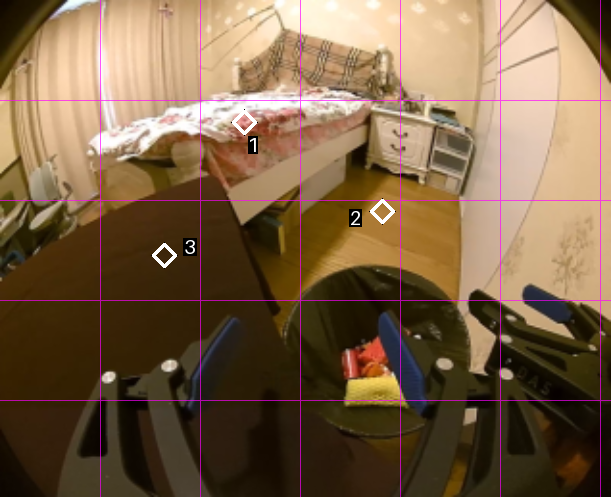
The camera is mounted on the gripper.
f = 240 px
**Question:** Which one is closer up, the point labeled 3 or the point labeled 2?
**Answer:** point labeled 3

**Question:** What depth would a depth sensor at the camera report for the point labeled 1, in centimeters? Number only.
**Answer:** 64.6

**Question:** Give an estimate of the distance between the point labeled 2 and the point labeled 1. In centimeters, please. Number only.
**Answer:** 98.1

